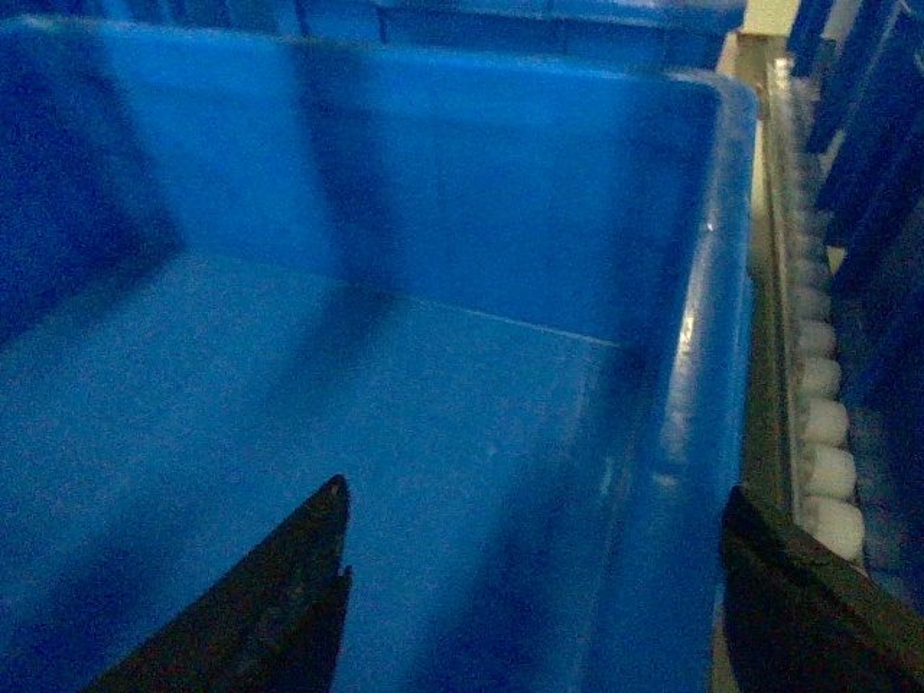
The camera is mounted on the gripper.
Query: What is the current distance between the fingertips and the blue crate at (x=441, y=277)?
Result: About 9.8 inches.
